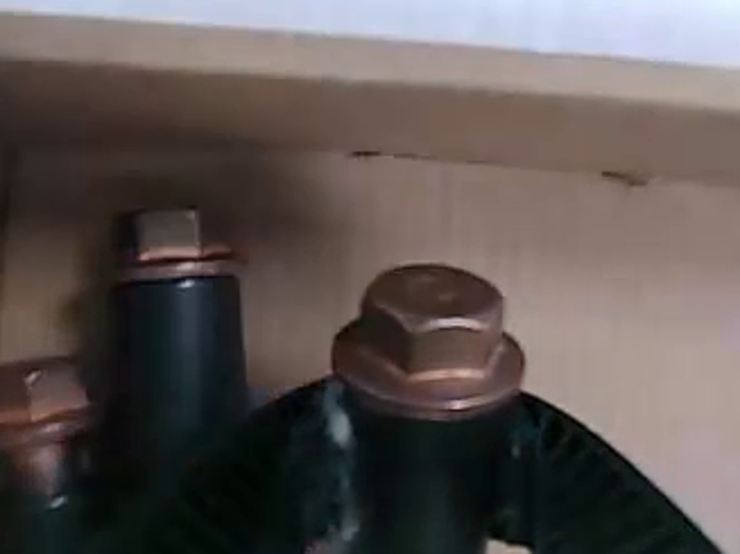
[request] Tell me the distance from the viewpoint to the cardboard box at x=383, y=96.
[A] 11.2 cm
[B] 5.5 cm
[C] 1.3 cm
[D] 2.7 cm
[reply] A
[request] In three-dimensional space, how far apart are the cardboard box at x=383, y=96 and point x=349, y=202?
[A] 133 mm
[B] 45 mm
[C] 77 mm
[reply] B
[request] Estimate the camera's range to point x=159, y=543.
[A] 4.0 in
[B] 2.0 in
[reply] A
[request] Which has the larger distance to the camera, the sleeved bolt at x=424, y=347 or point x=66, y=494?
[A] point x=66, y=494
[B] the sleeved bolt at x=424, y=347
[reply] A
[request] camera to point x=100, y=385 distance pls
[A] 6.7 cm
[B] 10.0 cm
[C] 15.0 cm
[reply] C
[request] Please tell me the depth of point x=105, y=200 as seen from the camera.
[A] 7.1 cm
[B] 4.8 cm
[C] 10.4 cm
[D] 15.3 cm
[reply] D
